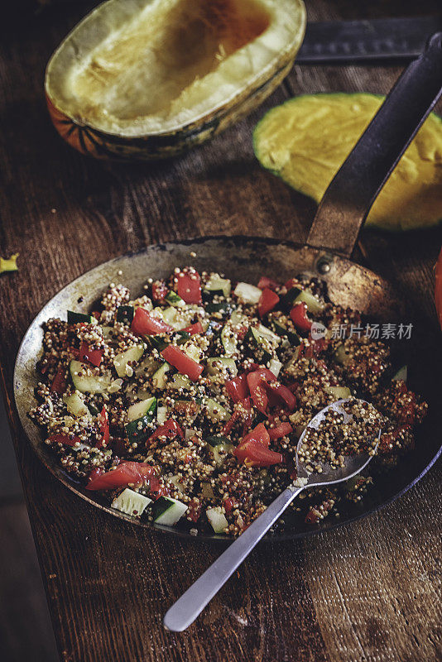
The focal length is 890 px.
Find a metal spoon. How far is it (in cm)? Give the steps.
Position in the image: (261, 529)
Edges: (166, 628), (363, 401)
Size in pixels = sqrt((363 - 166)^2 + (628 - 401)^2) = 301 px
Real size ≈ 15.7 cm
Distance = focal length * real size / size in pixels = 890 * 15.7 / 301 = 46.4 cm
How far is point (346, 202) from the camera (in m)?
0.61
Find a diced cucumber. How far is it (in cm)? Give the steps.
Position in the image: (141, 422)
Edges: (131, 443), (149, 398)
Size in pixels = sqrt((149 - 131)^2 + (443 - 398)^2) = 48 px
Real size ≈ 2.8 cm
Distance = focal length * real size / size in pixels = 890 * 2.8 / 48 = 51.9 cm
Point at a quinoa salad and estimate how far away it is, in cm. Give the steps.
Position in the image: (211, 399)
Edges: (29, 412), (416, 395)
Size in pixels = sqrt((416 - 29)^2 + (412 - 395)^2) = 387 px
Real size ≈ 23.7 cm
Distance = focal length * real size / size in pixels = 890 * 23.7 / 387 = 54.5 cm
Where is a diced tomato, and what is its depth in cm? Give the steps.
Position in the image: (122, 476)
Edges: (86, 486), (153, 468)
Size in pixels = sqrt((153 - 86)^2 + (486 - 468)^2) = 69 px
Real size ≈ 3.9 cm
Distance = focal length * real size / size in pixels = 890 * 3.9 / 69 = 50.3 cm
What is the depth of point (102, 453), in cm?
51.3
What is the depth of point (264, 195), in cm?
70.6
